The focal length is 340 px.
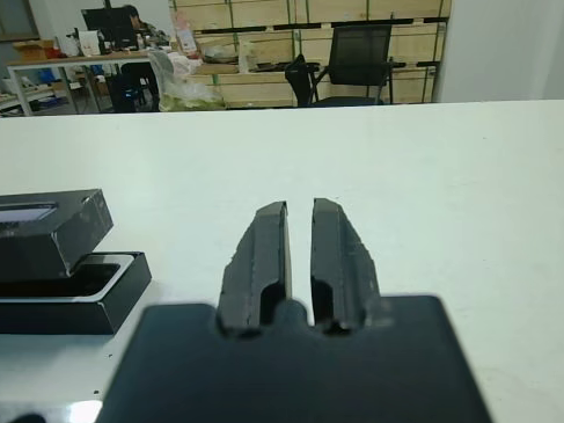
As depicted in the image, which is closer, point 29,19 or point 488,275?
point 488,275

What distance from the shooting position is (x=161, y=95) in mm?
2545

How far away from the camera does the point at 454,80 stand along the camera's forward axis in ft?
7.814

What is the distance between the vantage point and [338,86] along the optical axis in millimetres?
2627

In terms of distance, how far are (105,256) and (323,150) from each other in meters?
0.300

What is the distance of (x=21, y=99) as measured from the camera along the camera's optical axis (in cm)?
376.4

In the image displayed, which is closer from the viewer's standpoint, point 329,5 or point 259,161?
point 259,161

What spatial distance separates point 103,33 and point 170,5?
1627 millimetres

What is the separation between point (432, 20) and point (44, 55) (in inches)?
139.22

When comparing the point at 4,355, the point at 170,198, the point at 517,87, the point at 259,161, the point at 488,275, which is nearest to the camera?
the point at 4,355

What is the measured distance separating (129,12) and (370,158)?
4638 millimetres

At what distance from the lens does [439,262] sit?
221 mm

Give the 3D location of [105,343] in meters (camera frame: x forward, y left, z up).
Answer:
(0.182, 0.092, -0.069)

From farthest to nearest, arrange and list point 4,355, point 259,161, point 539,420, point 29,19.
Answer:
point 29,19 > point 259,161 > point 4,355 > point 539,420

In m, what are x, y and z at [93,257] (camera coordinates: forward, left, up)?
(0.212, 0.113, -0.028)

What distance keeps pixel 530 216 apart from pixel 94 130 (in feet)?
2.130

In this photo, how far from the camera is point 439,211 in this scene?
28.1cm

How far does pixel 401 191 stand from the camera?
31.9cm

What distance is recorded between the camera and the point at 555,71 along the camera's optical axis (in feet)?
7.180

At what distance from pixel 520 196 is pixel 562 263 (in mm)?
102

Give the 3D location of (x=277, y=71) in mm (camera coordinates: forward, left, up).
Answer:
(2796, 34, 1119)

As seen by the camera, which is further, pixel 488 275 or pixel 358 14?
pixel 358 14

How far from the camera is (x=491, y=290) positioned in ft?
0.639
